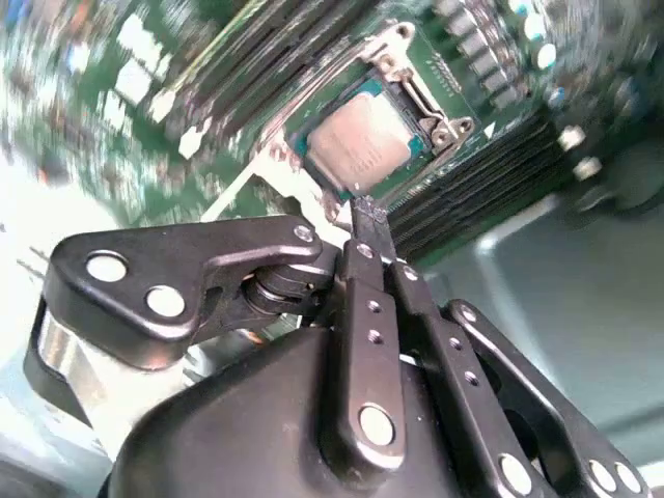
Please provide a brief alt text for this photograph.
Black robotic hand reaching toward computer hardware

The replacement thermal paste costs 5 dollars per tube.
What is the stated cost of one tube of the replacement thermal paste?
One tube of the replacement thermal paste costs 5 dollars.

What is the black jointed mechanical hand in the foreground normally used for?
It is normally used for gripping and manipulating objects.

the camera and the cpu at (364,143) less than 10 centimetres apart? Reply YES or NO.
NO.

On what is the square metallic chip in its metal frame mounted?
On a green circuit board

